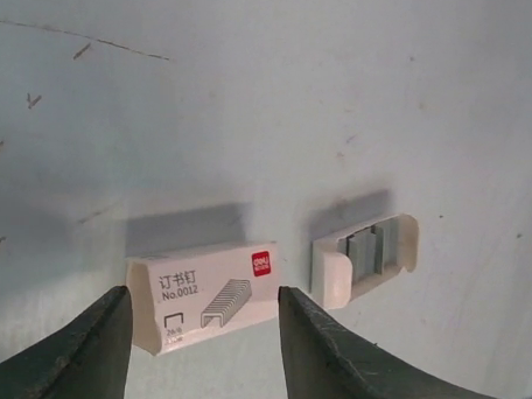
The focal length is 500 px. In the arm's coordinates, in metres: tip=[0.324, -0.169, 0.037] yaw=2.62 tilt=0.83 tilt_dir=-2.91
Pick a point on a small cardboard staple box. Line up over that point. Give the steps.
Small cardboard staple box: pixel (204, 289)
Spot straight below the gripper: (180, 282)
Gap right in the picture ≈ 0.009 m
Gap up in the picture ≈ -0.005 m
Picture right, in the arm's axes = (cos(yaw), sin(yaw)) = (cos(2.62), sin(2.62)) = (-0.867, 0.498)
Picture up, in the arm's axes = (-sin(yaw), cos(yaw)) = (-0.498, -0.867)
Move = gap right × picture right + gap up × picture up = 0.009 × (-0.867, 0.498) + (-0.005) × (-0.498, -0.867) = (-0.005, 0.009) m
Goal = tip + move = (0.324, -0.169) + (-0.005, 0.009) = (0.319, -0.160) m
Distance to move = √((-0.005)² + 0.009²) = 0.010 m
Lined up already (within 0.02 m)? 0.010 < 0.02, so yes
